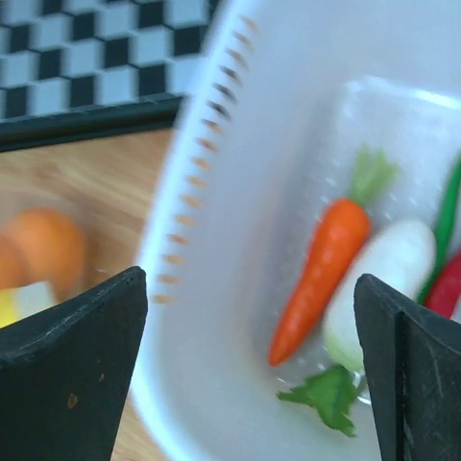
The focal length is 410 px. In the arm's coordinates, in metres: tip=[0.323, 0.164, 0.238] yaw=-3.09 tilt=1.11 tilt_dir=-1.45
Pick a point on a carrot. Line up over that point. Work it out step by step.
Carrot: at (345, 226)
Spot straight below the gripper: (293, 302)
Offset right in the image ≈ 0.043 m
Offset up in the image ≈ 0.057 m
Image right, in the arm's axes = (cos(yaw), sin(yaw)) = (cos(-3.09), sin(-3.09)) = (-0.999, -0.052)
Image up, in the arm's axes = (-sin(yaw), cos(yaw)) = (0.052, -0.999)
Move = offset right * image right + offset up * image up = 0.043 * (-0.999, -0.052) + 0.057 * (0.052, -0.999) = (-0.040, -0.059) m
New position = tip + move = (0.323, 0.164) + (-0.040, -0.059) = (0.283, 0.105) m
Distance to move = sqrt((-0.040)^2 + (-0.059)^2) = 0.071 m
Lined up before the move (within 0.02 m)? 0.071 >= 0.02, so no
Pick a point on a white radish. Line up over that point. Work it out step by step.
White radish: at (396, 256)
Spot straight below the gripper: (293, 302)
Offset right in the image ≈ 0.079 m
Offset up in the image ≈ 0.031 m
Image right, in the arm's axes = (cos(yaw), sin(yaw)) = (cos(-3.09), sin(-3.09)) = (-0.999, -0.052)
Image up, in the arm's axes = (-sin(yaw), cos(yaw)) = (0.052, -0.999)
Move = offset right * image right + offset up * image up = 0.079 * (-0.999, -0.052) + 0.031 * (0.052, -0.999) = (-0.077, -0.035) m
New position = tip + move = (0.323, 0.164) + (-0.077, -0.035) = (0.246, 0.129) m
Distance to move = sqrt((-0.077)^2 + (-0.035)^2) = 0.085 m
Lined up before the move (within 0.02 m)? 0.085 >= 0.02, so no
